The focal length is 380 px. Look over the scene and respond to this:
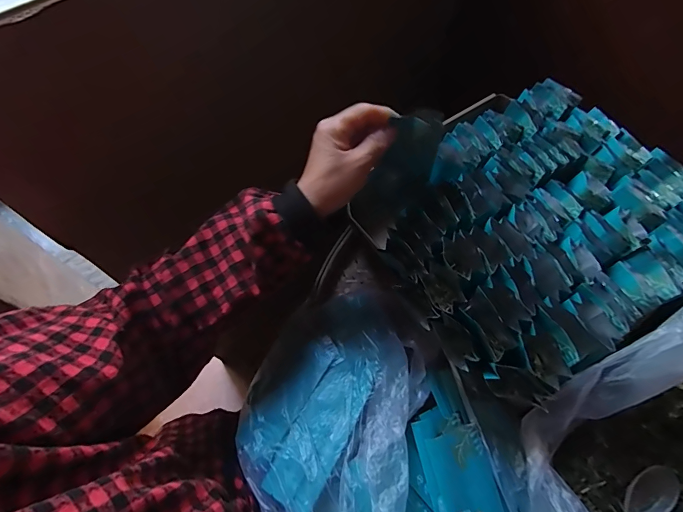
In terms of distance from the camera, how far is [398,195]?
416 mm

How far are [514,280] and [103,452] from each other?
1.152 feet

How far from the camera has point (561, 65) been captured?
65.5 centimetres

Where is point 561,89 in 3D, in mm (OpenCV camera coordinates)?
(278, -210, 478)

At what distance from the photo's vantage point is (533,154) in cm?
43.2

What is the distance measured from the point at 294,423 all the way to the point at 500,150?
0.37 meters

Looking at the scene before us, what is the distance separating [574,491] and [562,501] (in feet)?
0.07

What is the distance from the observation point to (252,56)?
1.688ft

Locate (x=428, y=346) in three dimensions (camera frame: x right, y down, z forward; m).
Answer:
(0.103, 0.108, 0.451)

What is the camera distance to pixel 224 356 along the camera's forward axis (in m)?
0.96

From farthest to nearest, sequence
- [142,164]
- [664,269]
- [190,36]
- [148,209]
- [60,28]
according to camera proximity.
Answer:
[148,209], [142,164], [190,36], [664,269], [60,28]

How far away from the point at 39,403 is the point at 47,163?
1.186ft

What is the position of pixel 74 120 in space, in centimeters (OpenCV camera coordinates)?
(-31.3, -15.8, 44.4)

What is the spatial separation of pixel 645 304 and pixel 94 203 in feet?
2.25

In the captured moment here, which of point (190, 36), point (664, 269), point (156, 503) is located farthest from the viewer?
point (190, 36)

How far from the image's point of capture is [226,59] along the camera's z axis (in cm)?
50.0

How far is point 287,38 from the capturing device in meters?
0.53

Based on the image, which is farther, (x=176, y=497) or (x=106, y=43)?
(x=106, y=43)

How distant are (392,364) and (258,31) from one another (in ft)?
1.47

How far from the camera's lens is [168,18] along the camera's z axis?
1.291 ft

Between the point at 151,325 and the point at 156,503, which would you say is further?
the point at 151,325

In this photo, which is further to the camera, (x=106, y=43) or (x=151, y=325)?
(x=106, y=43)

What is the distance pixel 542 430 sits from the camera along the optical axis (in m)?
0.34
